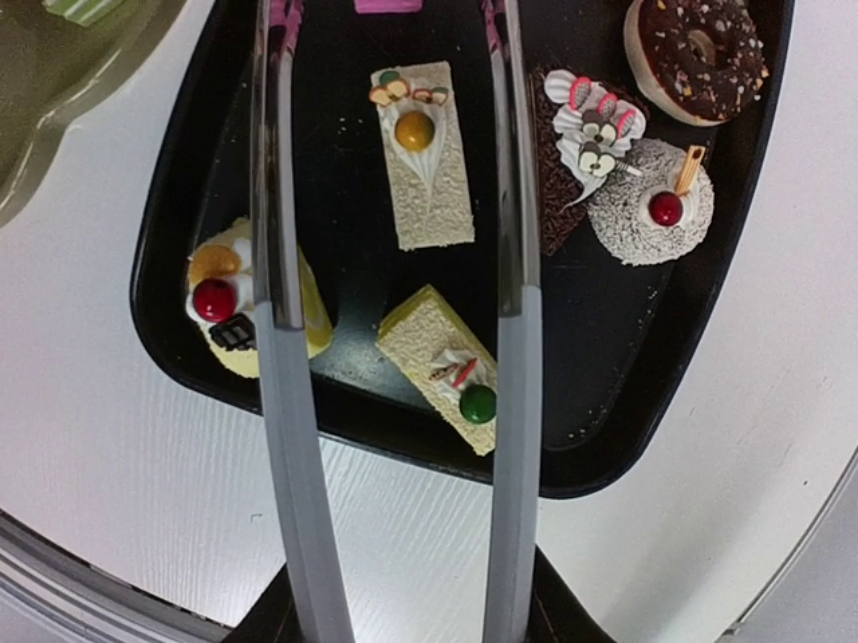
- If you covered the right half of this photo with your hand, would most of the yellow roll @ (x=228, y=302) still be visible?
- Yes.
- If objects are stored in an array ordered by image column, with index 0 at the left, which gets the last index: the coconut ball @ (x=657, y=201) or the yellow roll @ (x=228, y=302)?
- The coconut ball.
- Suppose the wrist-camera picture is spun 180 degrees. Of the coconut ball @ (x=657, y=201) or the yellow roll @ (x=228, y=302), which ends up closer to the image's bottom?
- The coconut ball.
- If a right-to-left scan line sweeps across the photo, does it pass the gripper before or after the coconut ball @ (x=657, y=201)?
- After.
